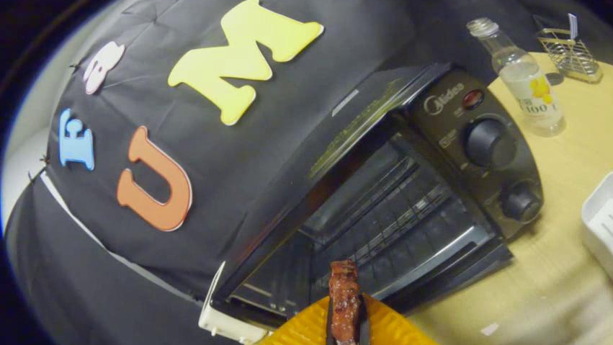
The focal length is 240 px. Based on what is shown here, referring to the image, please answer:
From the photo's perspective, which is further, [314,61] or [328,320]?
[314,61]

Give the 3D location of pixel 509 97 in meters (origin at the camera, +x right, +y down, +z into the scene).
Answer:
(0.353, -0.182, 0.278)

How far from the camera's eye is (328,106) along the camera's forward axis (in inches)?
20.51

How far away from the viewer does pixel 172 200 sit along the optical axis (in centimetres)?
65.0

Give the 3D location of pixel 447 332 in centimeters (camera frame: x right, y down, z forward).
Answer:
(13.6, 17.6, 14.2)

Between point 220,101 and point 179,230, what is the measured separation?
49.5cm

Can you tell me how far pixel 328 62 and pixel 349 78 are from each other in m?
0.067

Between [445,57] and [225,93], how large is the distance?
55.1cm

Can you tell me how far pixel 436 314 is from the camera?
0.570ft

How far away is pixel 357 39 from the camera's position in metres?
0.457

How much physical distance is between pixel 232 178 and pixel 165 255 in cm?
52.5

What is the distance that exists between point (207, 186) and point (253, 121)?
0.246 m

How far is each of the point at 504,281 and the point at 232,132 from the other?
61.0cm

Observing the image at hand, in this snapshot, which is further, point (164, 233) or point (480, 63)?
point (164, 233)

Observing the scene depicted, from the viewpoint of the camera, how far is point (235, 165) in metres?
0.589

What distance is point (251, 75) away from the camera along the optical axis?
51.1cm

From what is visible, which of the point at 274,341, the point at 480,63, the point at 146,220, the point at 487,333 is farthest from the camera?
the point at 146,220

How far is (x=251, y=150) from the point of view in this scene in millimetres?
572

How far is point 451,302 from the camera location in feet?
0.557

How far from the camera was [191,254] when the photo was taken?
0.731 meters

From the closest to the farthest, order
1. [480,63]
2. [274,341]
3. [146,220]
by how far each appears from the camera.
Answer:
[274,341] < [480,63] < [146,220]

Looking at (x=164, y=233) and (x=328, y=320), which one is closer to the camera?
(x=328, y=320)

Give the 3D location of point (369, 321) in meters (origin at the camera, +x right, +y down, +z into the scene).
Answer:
(0.028, 0.080, 0.086)
